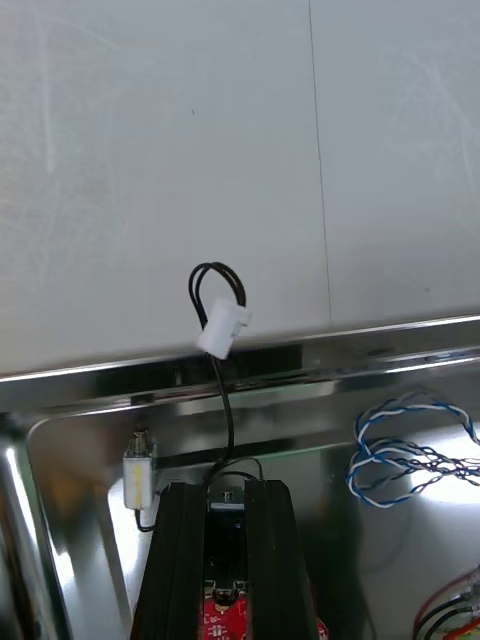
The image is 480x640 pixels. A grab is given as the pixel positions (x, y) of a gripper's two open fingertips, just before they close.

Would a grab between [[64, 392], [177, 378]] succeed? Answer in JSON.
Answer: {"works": false, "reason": "misses"}

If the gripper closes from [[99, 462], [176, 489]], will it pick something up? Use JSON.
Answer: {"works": true}

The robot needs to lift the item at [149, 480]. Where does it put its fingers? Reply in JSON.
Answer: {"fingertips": [[100, 469], [181, 465]]}

